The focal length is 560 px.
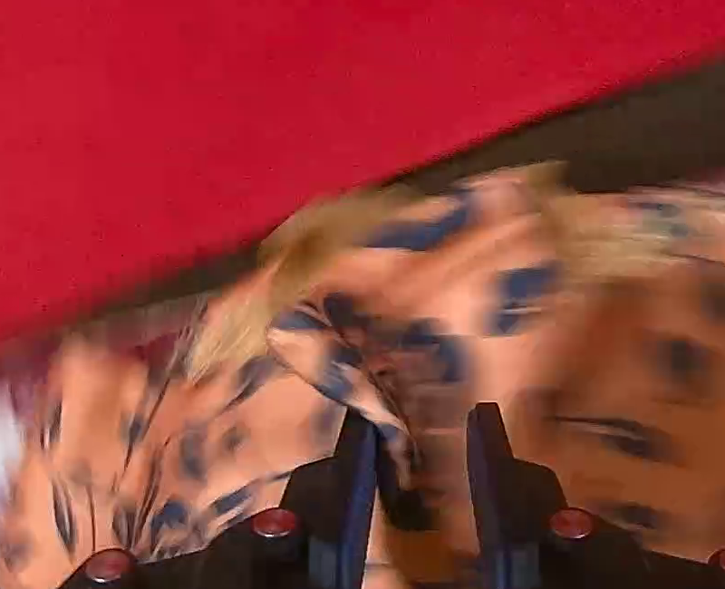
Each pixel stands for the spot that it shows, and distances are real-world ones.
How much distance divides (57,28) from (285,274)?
28.7 centimetres

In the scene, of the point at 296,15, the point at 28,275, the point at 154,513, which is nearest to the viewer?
the point at 154,513

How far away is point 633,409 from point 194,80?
30.3 cm

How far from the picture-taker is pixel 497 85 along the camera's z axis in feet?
0.82

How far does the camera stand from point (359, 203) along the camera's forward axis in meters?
0.28

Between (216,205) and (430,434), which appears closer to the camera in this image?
(430,434)

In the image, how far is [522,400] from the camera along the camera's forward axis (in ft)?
0.60

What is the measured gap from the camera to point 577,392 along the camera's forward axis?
176mm

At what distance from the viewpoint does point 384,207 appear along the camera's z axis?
0.28 m

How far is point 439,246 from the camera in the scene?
0.806ft

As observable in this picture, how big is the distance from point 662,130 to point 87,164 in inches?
15.16

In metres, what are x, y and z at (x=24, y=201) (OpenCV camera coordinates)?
(-0.305, -0.078, 0.427)

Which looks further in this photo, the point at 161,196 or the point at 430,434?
the point at 161,196

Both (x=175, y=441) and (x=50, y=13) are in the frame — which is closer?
(x=175, y=441)

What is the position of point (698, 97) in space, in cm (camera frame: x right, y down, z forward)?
(15.1, -8.9, 20.8)

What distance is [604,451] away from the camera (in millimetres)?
160

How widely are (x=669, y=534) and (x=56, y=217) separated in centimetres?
46.8

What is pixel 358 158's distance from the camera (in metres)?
0.30

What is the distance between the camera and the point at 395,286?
0.798 feet

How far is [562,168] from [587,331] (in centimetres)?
9.1

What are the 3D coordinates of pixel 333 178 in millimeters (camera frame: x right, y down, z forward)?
(-17, -64, 308)

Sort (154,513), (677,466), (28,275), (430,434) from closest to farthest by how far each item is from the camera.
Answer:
1. (677,466)
2. (430,434)
3. (154,513)
4. (28,275)

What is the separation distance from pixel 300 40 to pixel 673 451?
0.878ft
